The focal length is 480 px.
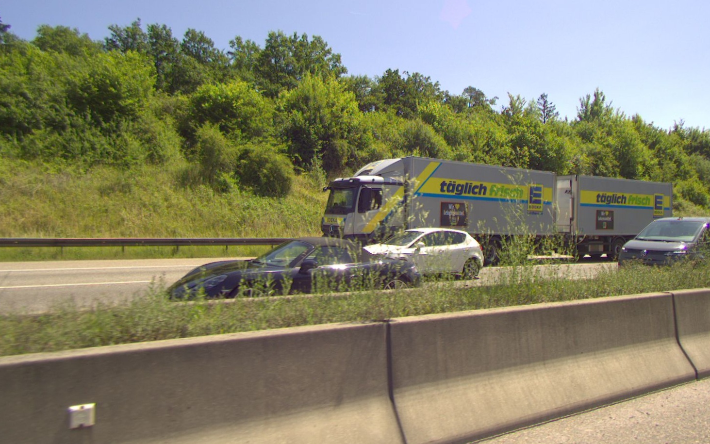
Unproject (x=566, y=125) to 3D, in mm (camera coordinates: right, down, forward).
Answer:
(23926, -10473, 53362)

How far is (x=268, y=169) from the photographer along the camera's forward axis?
2833 centimetres

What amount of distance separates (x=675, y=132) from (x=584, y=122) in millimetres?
23431

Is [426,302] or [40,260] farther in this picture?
[40,260]

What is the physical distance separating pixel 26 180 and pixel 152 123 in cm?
781

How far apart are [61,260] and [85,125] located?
13.0m

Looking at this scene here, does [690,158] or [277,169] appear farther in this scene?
[690,158]

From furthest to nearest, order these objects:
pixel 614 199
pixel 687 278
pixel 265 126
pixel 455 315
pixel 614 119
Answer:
pixel 614 119 > pixel 265 126 > pixel 614 199 > pixel 687 278 > pixel 455 315

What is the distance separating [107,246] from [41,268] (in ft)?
16.0

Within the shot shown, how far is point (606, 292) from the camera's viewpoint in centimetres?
443

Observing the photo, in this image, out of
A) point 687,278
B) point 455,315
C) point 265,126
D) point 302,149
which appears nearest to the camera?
point 455,315

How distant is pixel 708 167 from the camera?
62.1 meters

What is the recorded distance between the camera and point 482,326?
3.59 m

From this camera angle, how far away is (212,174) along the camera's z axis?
2803cm

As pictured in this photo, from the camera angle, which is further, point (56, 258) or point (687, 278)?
point (56, 258)

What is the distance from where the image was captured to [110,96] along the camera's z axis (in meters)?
27.1

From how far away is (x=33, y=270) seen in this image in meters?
13.1

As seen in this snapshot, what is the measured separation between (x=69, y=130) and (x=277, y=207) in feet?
38.3

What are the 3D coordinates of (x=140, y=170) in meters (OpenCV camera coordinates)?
(-11.51, -2.69, 26.09)

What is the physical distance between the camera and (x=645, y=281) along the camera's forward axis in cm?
547

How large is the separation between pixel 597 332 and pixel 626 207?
21.4 metres

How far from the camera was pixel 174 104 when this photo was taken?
105ft

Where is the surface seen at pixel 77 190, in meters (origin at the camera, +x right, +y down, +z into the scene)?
(-12.98, -1.42, 22.83)
